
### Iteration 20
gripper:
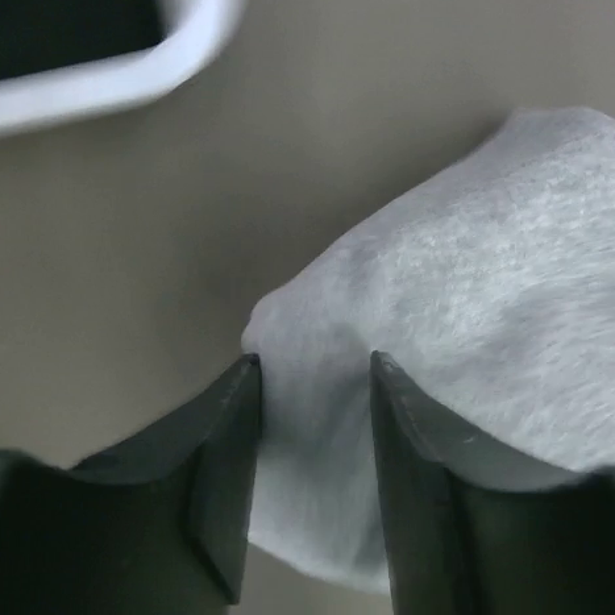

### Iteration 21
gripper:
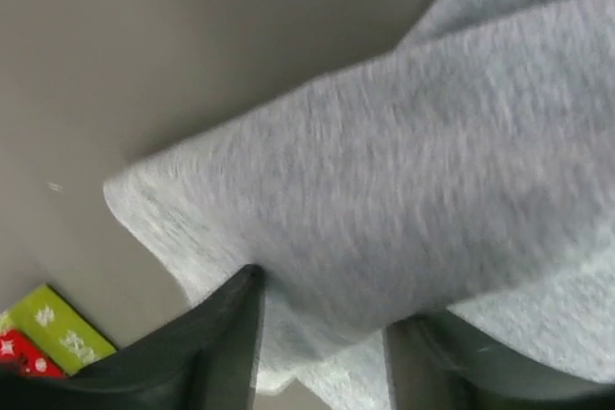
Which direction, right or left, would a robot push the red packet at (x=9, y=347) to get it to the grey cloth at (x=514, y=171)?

right

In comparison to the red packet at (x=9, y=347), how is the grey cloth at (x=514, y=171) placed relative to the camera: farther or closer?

closer

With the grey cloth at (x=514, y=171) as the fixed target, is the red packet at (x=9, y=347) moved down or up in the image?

up

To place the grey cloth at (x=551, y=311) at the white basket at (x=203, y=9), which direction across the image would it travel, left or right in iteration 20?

left

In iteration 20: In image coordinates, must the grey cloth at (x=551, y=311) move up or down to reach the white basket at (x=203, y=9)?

up

